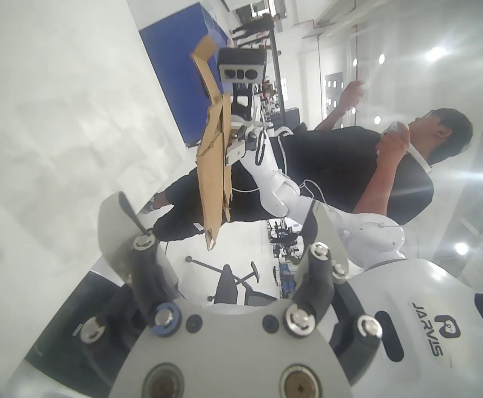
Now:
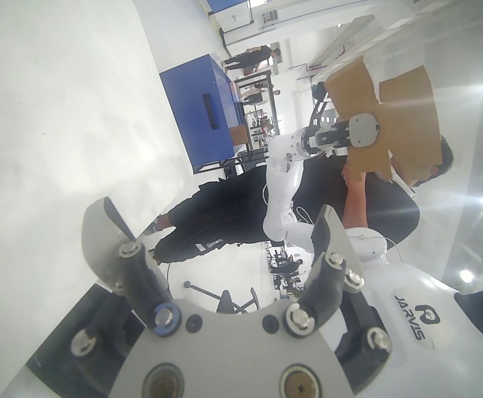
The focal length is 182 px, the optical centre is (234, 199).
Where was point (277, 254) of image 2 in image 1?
[277, 226]
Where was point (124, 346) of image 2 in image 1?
on the gripper
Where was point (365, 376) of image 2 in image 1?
on the gripper
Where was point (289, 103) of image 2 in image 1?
[294, 65]
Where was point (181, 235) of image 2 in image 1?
[179, 214]
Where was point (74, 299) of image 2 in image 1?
[46, 317]
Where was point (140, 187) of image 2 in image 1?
[119, 174]
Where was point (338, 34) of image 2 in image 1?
out of view
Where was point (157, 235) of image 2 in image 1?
[155, 214]
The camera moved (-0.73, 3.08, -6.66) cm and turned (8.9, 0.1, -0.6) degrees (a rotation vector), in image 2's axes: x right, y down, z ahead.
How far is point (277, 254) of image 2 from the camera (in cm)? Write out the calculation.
Same point in image 1: (277, 226)
Lens distortion: small
Corrected for the turn = (277, 226) rotated by (-8.9, -0.1, 0.6) degrees = (278, 256)
Shift in y = 256 - 254 = 2 px, too small to triangulate
Estimated depth: about 674.0 cm
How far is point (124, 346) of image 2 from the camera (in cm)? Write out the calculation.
Same point in image 1: it moves with the camera, so can't triangulate
Estimated depth: about 6.2 cm
